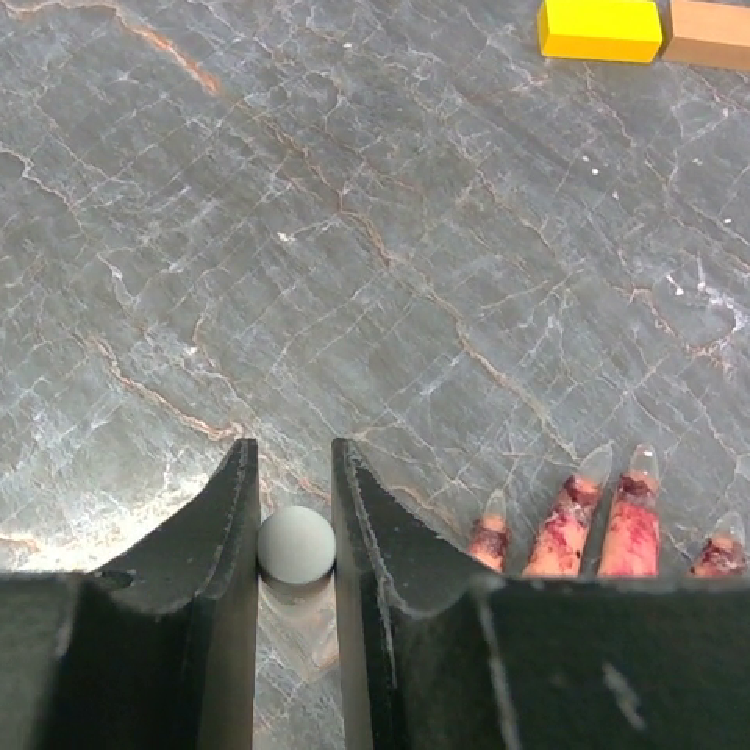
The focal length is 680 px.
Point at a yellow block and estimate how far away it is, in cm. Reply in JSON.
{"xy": [592, 30], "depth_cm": 29.3}
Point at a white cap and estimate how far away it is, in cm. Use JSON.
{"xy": [297, 539], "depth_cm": 12.3}
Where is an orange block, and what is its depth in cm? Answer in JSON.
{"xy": [730, 38], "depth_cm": 29.2}
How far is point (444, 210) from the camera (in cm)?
26.7
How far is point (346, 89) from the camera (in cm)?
29.1
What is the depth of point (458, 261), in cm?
25.8
